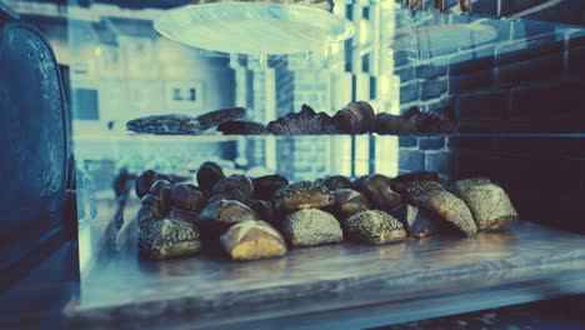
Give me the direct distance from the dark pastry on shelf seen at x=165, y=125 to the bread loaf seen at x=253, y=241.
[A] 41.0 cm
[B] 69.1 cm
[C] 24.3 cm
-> C
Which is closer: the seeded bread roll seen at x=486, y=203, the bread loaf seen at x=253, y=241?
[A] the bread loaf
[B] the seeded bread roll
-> A
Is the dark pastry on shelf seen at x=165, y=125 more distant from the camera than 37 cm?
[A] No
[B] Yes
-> B
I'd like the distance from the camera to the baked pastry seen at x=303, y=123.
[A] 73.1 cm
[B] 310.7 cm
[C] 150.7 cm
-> A
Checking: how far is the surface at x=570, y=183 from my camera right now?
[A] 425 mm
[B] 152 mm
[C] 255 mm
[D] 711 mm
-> D
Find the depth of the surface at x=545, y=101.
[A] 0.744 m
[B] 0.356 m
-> A
